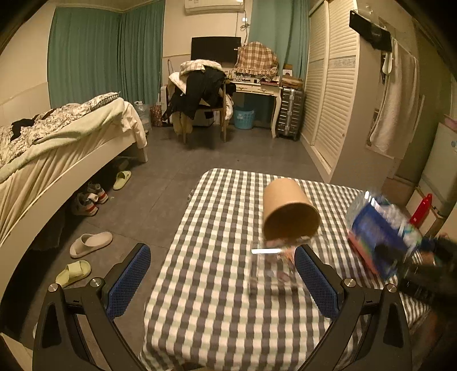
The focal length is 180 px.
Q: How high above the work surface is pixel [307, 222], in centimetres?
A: 4.1 cm
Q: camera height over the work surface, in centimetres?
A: 21.5 cm
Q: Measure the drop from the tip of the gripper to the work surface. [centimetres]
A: 10.8 cm
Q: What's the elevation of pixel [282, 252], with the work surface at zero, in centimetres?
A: 5.7 cm
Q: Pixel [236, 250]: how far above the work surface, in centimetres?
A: 0.0 cm
